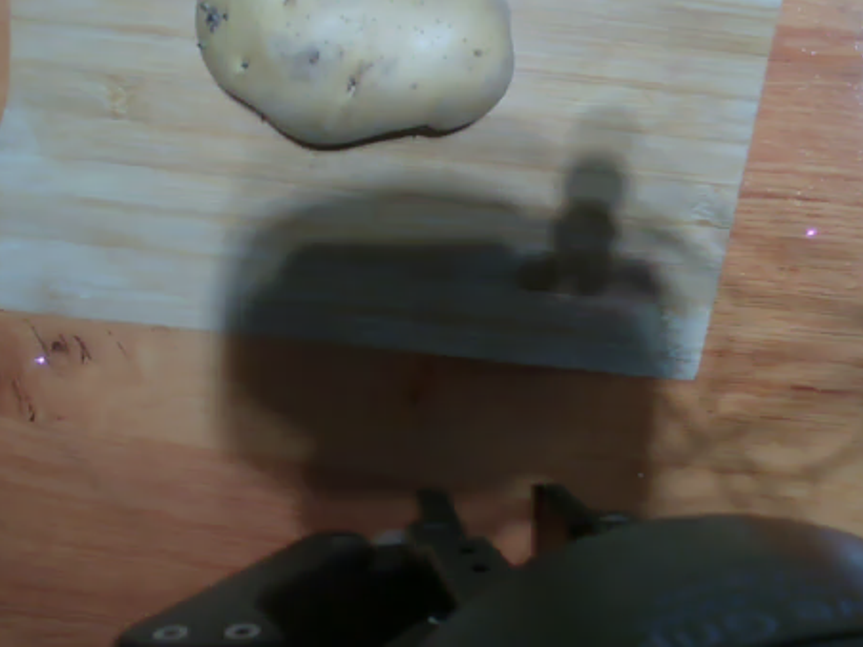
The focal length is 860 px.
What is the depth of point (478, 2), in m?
0.319
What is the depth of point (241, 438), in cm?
43.0
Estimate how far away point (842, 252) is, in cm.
40.2
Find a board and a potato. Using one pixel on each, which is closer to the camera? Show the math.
Board: at (512, 243), depth ≈ 39.5 cm
Potato: at (359, 46), depth ≈ 31.3 cm
Compare the depths: 31.3 < 39.5
Answer: potato
